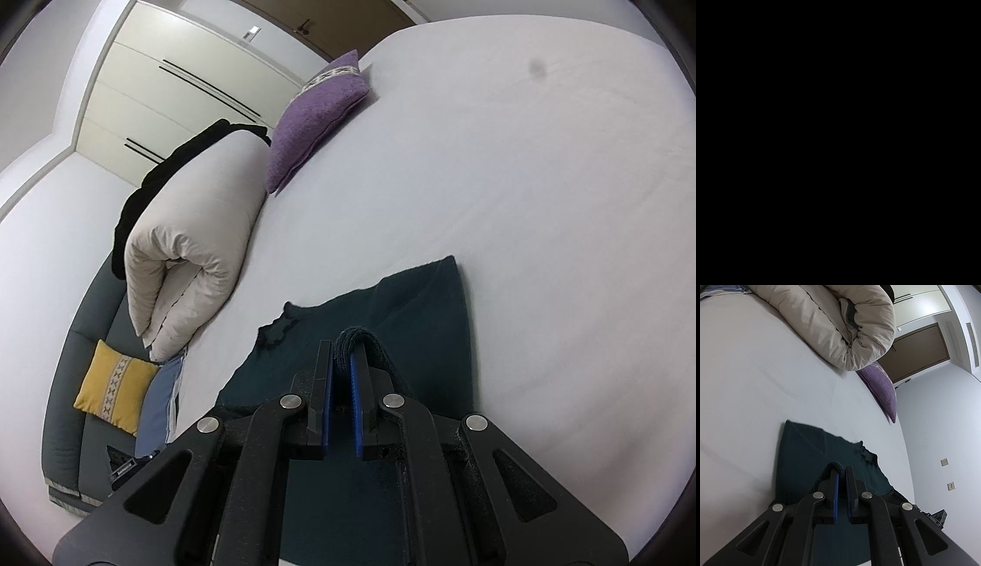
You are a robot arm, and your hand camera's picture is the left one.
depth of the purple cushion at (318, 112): 55.3 centimetres
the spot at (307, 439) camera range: 6.6 centimetres
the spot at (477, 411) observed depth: 14.5 centimetres
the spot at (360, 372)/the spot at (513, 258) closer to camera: the spot at (360, 372)
